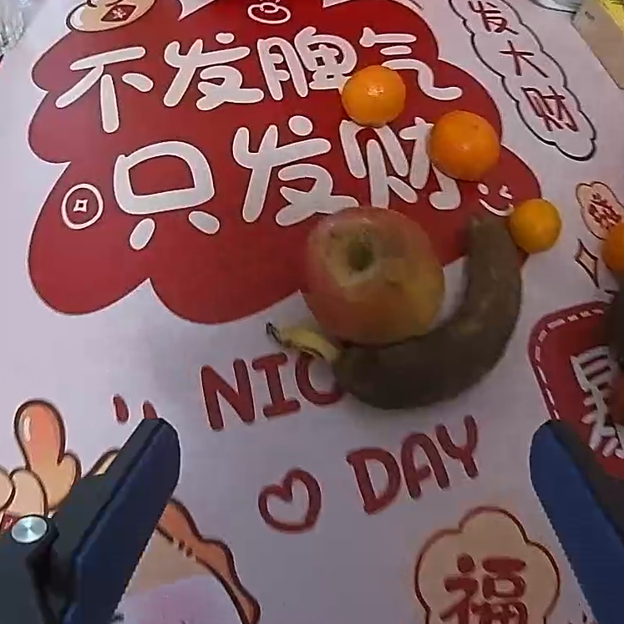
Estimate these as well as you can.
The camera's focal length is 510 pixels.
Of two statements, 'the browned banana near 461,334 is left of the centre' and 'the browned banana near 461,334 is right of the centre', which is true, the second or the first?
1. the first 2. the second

2.

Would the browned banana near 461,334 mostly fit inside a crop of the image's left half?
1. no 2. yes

1.

